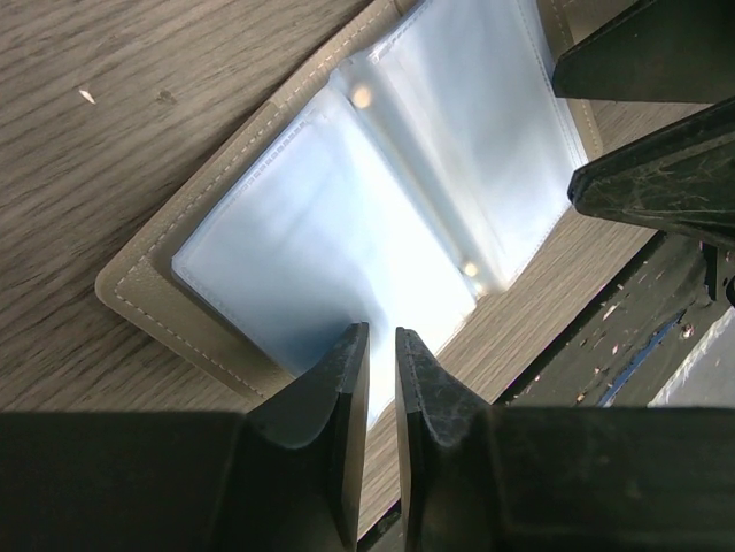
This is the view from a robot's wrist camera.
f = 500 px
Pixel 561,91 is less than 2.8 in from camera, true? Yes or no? no
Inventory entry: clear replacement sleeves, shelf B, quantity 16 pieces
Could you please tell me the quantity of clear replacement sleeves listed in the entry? The entry lists 16 pieces.
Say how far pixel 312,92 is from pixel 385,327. about 2.8 in
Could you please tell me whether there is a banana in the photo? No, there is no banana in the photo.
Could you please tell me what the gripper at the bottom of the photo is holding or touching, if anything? The dark jaws are over the edge of an open tan holder with clear sleeves, but it isn't clear whether they are touching it.
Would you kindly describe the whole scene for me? An open tan holder with stitched edges and clear plastic sleeves lies on a wood-grain surface. Dark gripper jaws reach in from the bottom, and two more dark, tapered parts come in from the right. Beyond the edge of the surface, at the lower right, is a dark, scuffed area with small pale specks.
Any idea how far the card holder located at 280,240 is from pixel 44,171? about 2.0 in
